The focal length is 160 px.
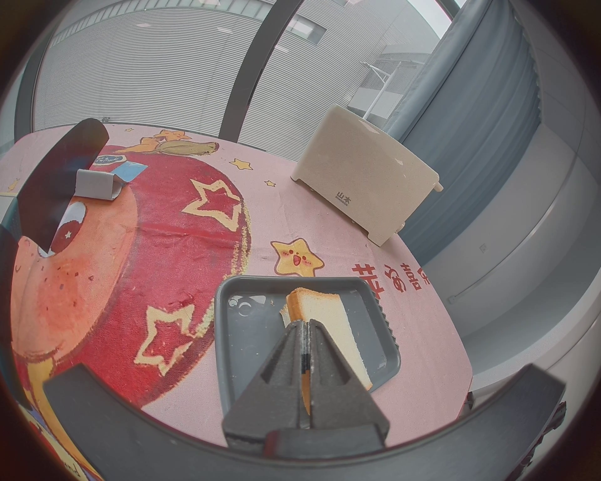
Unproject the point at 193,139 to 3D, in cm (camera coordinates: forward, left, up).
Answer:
(26.8, 22.1, 21.7)

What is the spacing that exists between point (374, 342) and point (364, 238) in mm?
192

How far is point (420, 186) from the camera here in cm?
22.2

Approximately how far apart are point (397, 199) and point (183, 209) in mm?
302

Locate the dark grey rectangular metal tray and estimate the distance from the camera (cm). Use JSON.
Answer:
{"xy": [247, 332], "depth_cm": 10.1}

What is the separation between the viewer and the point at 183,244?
0.124 metres

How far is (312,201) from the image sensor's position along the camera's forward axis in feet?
0.960

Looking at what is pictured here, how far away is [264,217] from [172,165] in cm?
15.9

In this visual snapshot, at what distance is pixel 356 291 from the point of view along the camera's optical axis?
178mm

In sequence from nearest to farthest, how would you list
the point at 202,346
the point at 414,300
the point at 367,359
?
the point at 202,346 → the point at 367,359 → the point at 414,300

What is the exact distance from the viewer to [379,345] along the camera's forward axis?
5.46 inches

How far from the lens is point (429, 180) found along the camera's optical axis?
21.1 cm

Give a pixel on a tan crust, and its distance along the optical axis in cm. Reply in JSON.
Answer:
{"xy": [328, 316], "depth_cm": 10.3}

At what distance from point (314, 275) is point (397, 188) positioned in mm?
201

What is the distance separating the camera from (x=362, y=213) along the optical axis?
282mm

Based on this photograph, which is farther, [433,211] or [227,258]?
[433,211]

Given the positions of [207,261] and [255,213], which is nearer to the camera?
[207,261]

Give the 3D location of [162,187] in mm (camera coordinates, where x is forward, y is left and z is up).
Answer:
(151, 161, 66)

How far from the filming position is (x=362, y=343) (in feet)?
0.439
